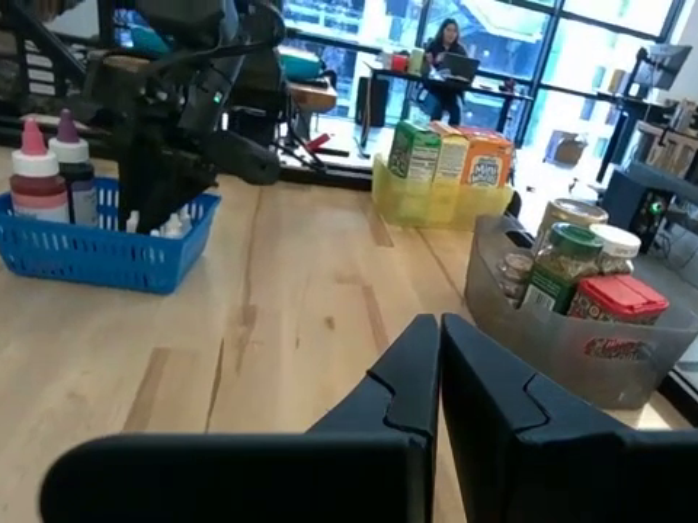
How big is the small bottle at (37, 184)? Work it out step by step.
True size: about 7.5 cm
Endpoints: (29, 119), (42, 220)
Apparent size = sqrt((42 - 29)^2 + (220 - 119)^2) = 102 px
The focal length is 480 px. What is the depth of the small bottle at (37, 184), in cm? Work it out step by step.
Distance = focal length * true size / apparent size = 480 * 7.5 / 102 = 35.3 cm
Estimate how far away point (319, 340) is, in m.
0.380
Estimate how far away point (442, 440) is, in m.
0.308
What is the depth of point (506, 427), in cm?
6.2
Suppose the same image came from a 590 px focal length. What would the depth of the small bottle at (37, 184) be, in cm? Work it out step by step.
Distance = focal length * true size / apparent size = 590 * 7.5 / 102 = 43.4 cm
